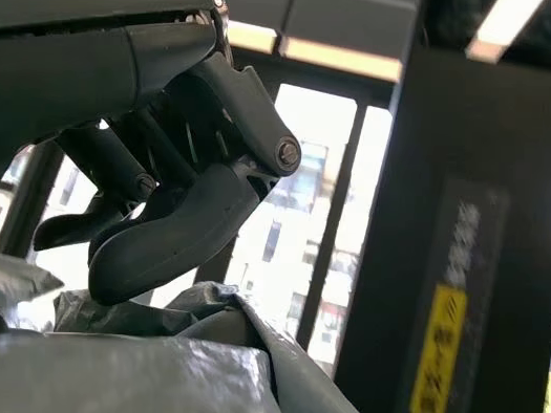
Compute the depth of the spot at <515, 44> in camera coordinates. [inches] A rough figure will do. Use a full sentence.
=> The spot at <515, 44> lies at roughly 12 inches from the camera.
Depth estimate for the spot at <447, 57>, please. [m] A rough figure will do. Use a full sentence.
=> The spot at <447, 57> lies at roughly 0.31 meters from the camera.
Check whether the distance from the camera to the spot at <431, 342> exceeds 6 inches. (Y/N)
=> Y
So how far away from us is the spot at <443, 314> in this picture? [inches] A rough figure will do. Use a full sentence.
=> From the lens, the spot at <443, 314> is about 11 inches away.
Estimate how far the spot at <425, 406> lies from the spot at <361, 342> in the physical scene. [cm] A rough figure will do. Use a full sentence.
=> The spot at <361, 342> and the spot at <425, 406> sit about 5 centimeters from each other.
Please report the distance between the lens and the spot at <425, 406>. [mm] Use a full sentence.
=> The distance between the lens and the spot at <425, 406> is 275 millimeters.
